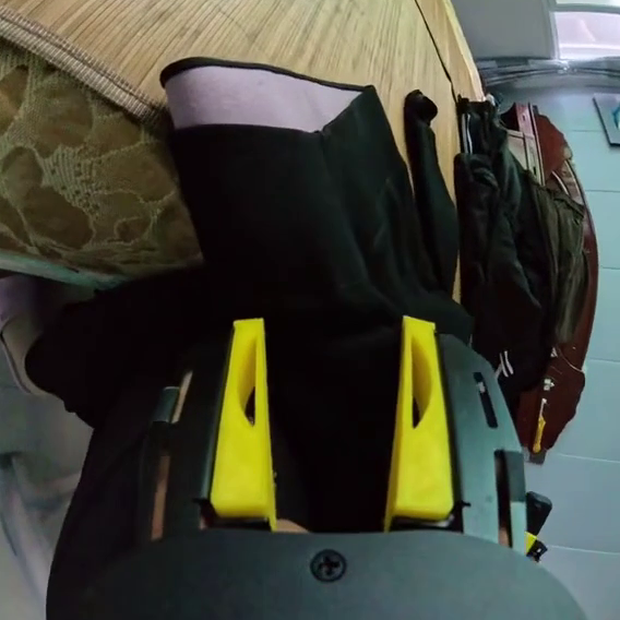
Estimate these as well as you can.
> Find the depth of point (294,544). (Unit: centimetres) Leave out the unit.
4.7
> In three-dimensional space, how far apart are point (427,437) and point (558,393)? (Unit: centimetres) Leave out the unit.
183.8
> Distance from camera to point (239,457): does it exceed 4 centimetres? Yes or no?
Yes.
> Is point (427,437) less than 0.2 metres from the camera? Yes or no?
Yes.
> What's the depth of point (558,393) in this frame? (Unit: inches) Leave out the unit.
51.0
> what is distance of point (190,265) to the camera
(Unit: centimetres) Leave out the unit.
23.5
